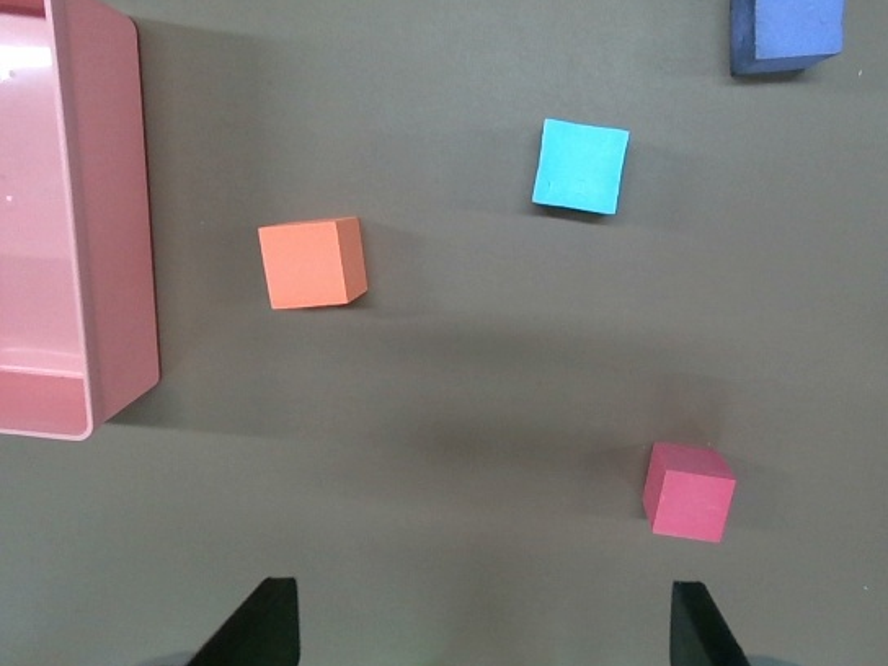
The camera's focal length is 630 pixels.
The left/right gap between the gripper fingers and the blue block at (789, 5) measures one hundred eighty-five millimetres to the right.
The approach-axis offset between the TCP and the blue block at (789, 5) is two hundred eighty-one millimetres.
